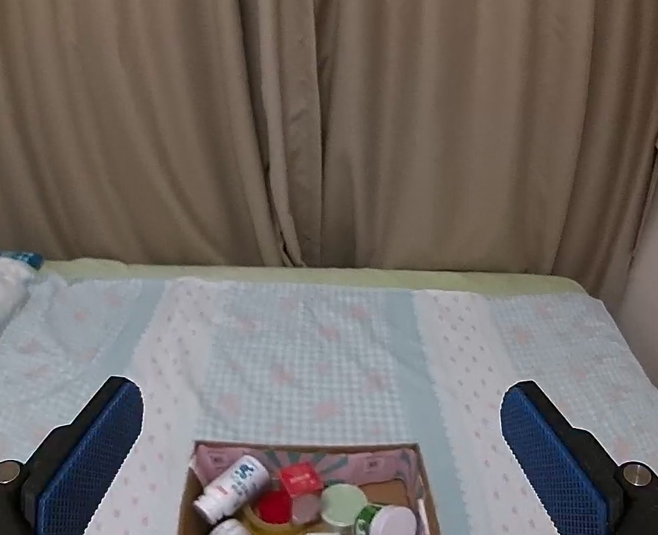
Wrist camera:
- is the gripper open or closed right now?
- Open, jaws wide apart
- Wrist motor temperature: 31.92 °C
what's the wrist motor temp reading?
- 31.92 °C
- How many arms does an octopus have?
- An octopus has eight arms.
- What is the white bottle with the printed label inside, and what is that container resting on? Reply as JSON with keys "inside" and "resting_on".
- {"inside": "open cardboard box", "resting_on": "patterned bed cover"}
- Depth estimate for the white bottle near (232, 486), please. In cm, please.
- 49.0 centimetres
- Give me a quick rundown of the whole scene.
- Two black gripper fingers with blue textured pads come in from the left and right over a bed with a pale blue and white patterned cover. An open box of small containers sits at the bottom centre. Brown curtains hang behind the bed.
